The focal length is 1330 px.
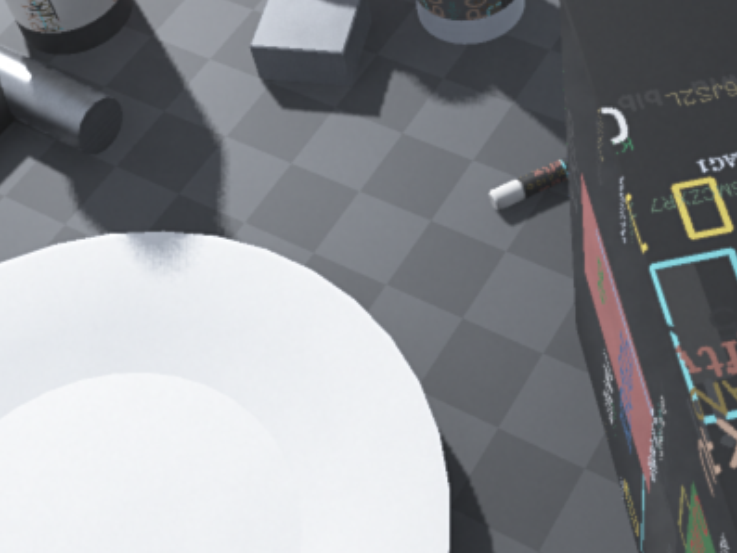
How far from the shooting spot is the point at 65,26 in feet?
2.033

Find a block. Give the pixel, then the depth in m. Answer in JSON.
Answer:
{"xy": [310, 34], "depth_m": 0.587}

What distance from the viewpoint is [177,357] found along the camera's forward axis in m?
0.521

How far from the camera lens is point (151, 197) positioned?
0.577m

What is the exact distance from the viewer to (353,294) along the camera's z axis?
1.747 feet

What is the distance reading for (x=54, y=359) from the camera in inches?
20.78
